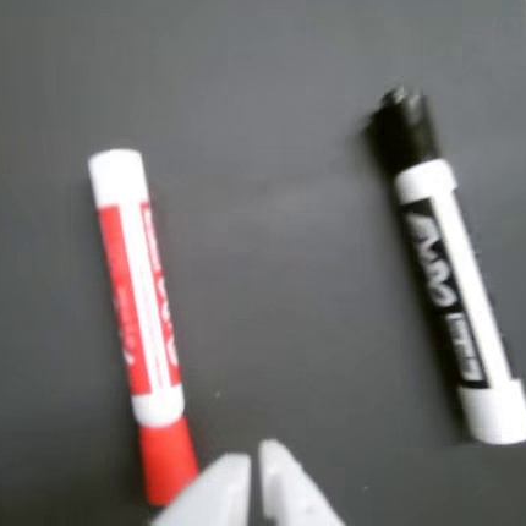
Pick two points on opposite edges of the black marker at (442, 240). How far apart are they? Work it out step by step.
Real size: about 11.2 cm
Edge pixels: (395, 90), (507, 443)
Size in pixels = sqrt((507 - 395)^2 + (443 - 90)^2) = 370 px
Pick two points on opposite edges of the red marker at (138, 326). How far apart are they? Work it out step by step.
Real size: about 1.6 cm
Edge pixels: (120, 330), (170, 321)
Size in pixels = sqrt((170 - 120)^2 + (330 - 321)^2) = 51 px
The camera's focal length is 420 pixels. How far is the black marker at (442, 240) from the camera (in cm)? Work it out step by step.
Depth = focal length * real size / size in pixels = 420 * 11.2 / 370 = 12.7 cm
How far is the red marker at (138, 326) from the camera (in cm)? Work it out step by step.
Depth = focal length * real size / size in pixels = 420 * 1.6 / 51 = 13.2 cm
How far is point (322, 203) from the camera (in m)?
0.149
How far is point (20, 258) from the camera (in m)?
0.159
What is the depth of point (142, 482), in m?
0.145
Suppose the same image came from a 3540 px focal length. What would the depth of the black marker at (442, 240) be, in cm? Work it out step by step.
Depth = focal length * real size / size in pixels = 3540 * 11.2 / 370 = 107.2 cm
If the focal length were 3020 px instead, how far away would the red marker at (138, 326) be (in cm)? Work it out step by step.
Depth = focal length * real size / size in pixels = 3020 * 1.6 / 51 = 94.7 cm
